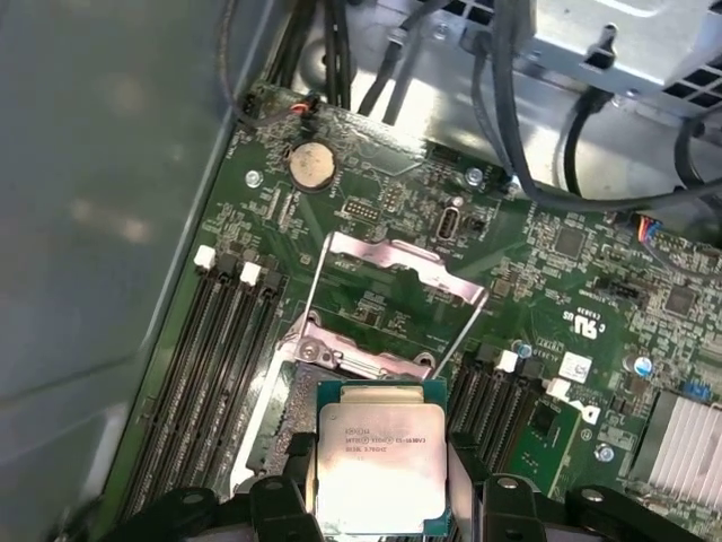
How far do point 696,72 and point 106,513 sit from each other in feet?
1.07

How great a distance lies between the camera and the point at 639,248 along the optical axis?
20.6 cm

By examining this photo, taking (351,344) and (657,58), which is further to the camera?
(351,344)

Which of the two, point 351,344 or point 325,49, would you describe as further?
point 325,49

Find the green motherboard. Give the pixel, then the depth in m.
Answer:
[586, 281], 0.206 m

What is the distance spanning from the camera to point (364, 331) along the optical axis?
20.5 cm

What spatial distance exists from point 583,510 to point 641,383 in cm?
12.6

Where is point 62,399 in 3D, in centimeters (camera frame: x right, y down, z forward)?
(-10.0, 4.2, 15.0)

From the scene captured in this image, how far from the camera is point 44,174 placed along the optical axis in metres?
0.11

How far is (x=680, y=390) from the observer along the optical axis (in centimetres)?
20.4

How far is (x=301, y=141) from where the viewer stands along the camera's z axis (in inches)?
7.82

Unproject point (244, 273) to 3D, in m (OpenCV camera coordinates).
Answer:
(-0.047, -0.001, 0.187)

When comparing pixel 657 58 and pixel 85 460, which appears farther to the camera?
pixel 85 460

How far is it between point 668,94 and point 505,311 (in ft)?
0.43

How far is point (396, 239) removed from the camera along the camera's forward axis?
205 millimetres

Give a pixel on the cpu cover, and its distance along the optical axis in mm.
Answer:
[389,255], 204 mm

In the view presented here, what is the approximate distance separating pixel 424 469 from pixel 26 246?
13.4 centimetres

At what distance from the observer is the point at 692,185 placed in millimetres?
194

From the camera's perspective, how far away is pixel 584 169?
0.715ft
